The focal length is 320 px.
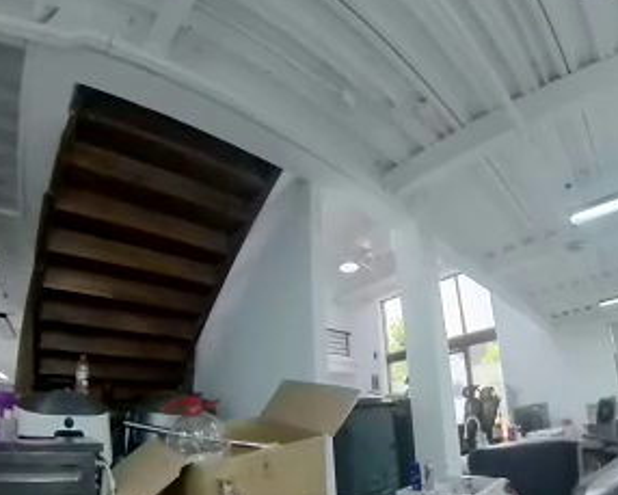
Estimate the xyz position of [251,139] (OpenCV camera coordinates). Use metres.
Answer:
(-0.315, -0.597, 1.860)

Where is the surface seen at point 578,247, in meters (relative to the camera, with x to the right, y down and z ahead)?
(2.334, -0.144, 2.365)

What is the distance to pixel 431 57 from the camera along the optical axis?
5.419ft

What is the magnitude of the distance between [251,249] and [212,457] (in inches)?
65.19

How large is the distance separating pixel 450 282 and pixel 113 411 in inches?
208.70

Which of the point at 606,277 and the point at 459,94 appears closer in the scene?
the point at 459,94

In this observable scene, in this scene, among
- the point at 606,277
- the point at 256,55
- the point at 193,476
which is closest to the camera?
the point at 193,476

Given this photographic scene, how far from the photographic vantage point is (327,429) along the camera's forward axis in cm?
121.3

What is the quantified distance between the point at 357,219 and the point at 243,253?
1.158m

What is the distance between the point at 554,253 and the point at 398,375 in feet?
8.651

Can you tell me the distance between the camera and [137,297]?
227.8 cm

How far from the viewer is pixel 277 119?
1.799 meters

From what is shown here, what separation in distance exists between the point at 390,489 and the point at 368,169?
210.4 centimetres

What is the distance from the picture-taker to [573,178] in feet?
7.371

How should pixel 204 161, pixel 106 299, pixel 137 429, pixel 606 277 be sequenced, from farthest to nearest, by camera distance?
pixel 606 277 → pixel 106 299 → pixel 204 161 → pixel 137 429

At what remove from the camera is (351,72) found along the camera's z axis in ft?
5.794

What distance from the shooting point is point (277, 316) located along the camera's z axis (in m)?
1.994

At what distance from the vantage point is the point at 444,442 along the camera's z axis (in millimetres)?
1665

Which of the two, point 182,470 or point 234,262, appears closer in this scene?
point 182,470

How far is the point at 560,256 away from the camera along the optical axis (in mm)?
3071

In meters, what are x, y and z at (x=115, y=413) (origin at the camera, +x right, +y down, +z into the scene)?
(-1.542, 1.172, 2.145)

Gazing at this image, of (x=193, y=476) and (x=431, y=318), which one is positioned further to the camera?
(x=431, y=318)

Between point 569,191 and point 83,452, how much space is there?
354.5 cm
